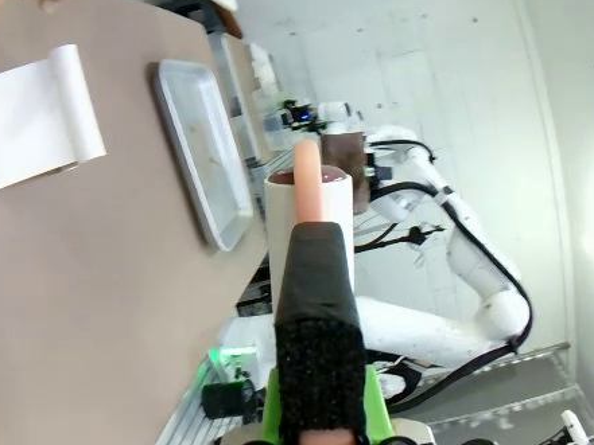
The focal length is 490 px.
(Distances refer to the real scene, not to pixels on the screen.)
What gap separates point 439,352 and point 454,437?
2939 mm

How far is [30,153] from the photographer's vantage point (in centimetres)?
38.8

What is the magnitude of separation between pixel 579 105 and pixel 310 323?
3.499m

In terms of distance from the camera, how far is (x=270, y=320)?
1.122 meters

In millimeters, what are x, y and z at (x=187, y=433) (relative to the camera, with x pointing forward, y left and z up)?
(867, 209, -407)

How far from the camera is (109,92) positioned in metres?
0.628

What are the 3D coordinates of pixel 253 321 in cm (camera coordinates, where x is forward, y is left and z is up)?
(112.3, 10.0, -23.2)

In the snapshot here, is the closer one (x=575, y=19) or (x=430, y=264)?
(x=575, y=19)

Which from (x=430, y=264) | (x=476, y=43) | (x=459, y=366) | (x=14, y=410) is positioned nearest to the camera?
(x=14, y=410)

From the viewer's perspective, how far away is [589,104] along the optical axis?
275.8cm

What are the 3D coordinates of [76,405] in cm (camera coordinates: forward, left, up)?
(41.6, 21.3, -17.6)

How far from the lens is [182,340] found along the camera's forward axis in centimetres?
67.5

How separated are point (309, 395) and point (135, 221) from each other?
57.6 centimetres

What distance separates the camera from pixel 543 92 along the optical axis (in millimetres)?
3408

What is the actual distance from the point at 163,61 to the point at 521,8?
11.410 ft

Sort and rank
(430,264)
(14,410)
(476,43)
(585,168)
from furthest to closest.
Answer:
(430,264) > (476,43) > (585,168) > (14,410)

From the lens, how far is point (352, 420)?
9.8 centimetres

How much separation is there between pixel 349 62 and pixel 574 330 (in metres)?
2.920

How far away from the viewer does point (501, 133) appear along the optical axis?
354.9 cm

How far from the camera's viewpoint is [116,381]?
1.621 ft

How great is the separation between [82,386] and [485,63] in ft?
12.106

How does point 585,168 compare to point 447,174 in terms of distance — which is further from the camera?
point 447,174
